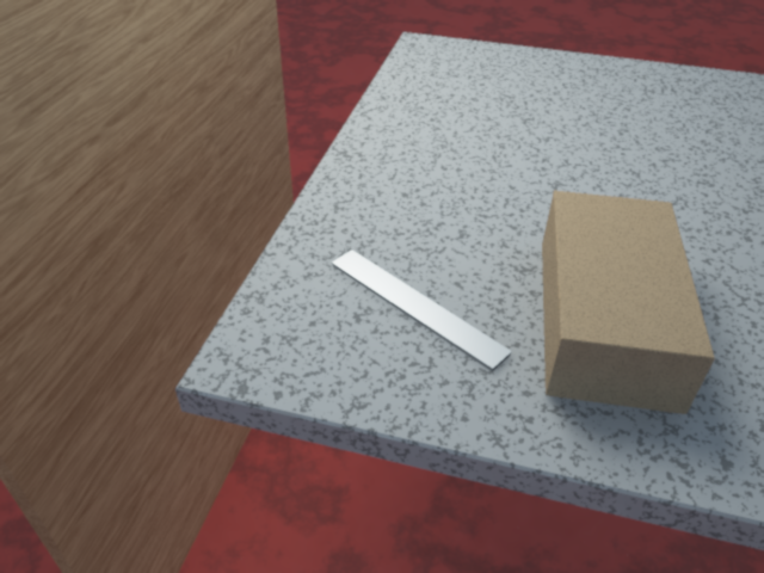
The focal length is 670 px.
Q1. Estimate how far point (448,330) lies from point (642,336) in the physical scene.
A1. about 5.8 in

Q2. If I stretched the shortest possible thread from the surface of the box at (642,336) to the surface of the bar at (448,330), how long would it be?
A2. about 1.0 in

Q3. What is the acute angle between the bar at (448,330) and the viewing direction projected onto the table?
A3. about 47°

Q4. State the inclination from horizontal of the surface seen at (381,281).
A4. about 0°

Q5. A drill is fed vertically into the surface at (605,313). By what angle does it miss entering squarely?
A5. about 0°

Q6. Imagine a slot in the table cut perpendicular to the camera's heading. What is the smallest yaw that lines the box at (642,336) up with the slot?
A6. about 81°

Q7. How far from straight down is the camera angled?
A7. about 48°

